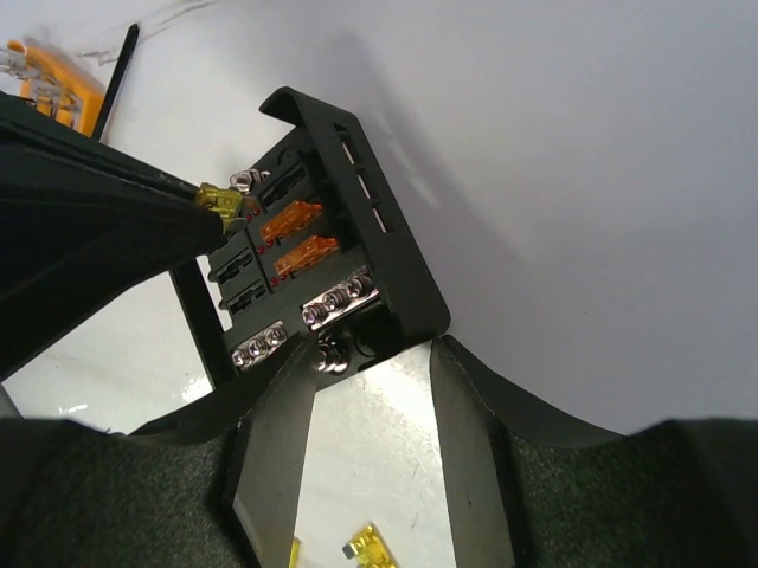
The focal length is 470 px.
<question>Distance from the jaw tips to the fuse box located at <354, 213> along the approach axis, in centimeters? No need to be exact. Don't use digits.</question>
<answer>two centimetres</answer>
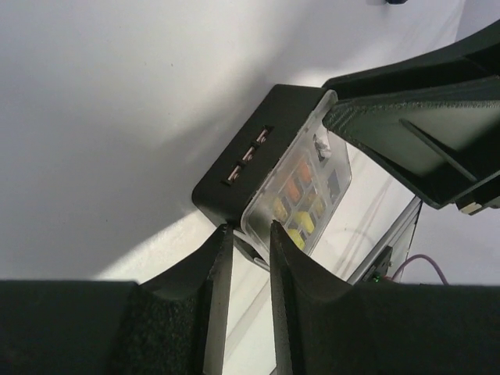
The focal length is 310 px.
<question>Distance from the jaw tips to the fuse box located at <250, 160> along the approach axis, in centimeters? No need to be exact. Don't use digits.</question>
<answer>three centimetres</answer>
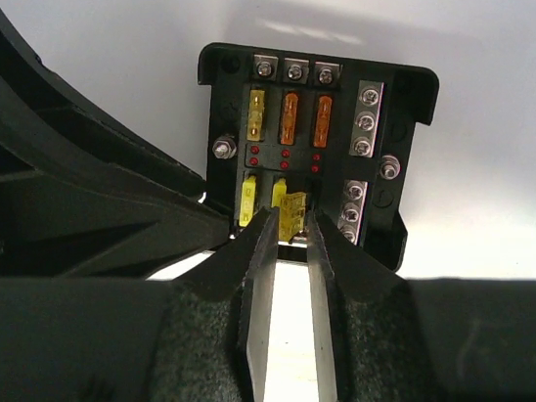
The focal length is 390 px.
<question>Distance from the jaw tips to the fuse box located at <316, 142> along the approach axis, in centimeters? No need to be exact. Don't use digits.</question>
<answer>two centimetres</answer>
